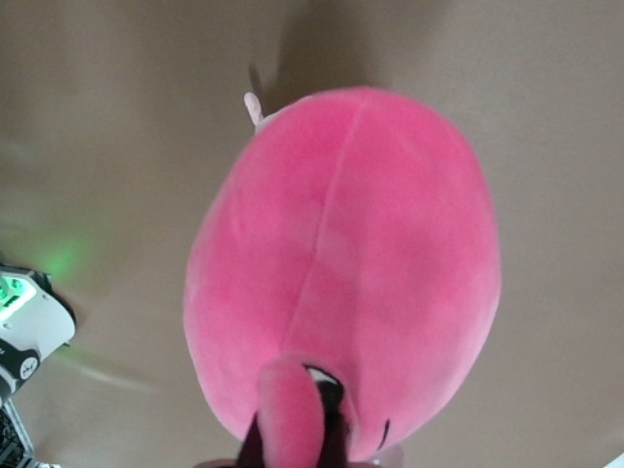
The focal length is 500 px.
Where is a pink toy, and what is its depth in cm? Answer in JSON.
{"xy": [344, 257], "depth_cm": 18.5}
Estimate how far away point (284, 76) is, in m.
0.524
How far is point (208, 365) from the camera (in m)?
0.180
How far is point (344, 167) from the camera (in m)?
0.195
